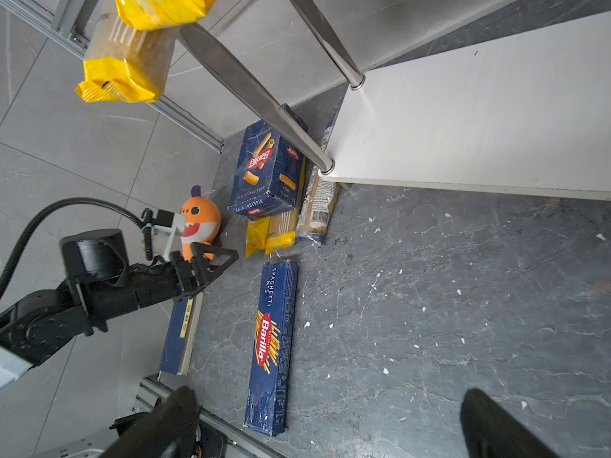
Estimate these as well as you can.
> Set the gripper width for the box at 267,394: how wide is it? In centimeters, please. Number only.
7
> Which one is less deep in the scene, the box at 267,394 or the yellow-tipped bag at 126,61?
yellow-tipped bag
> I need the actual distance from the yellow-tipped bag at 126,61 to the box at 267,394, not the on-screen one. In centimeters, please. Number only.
43
